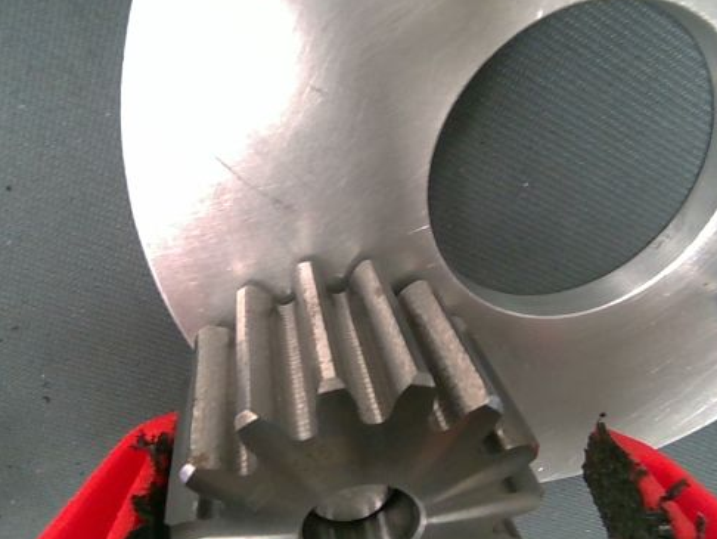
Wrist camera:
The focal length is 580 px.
<question>What's the depth to the round silver metal plate located at <300, 163> in centimeters? Don't use digits.</question>
<answer>Eight centimetres.</answer>
<question>Length of the straight line joining the spot at <574, 172> and the round silver metal plate located at <300, 163> in centimeters? Don't use digits.</question>
<answer>Five centimetres.</answer>
<question>Which is closer: the spot at <223, 115>, the spot at <574, 172>?</question>
<answer>The spot at <223, 115>.</answer>
<question>Depth of the spot at <16, 179> from the viewer in centimeters? Don't use digits.</question>
<answer>Nine centimetres.</answer>
<question>Where along the depth axis is the silver long-toothed larger gear located at <351, 493>, counting from the camera in centimeters? Don't use digits.</question>
<answer>Eight centimetres.</answer>
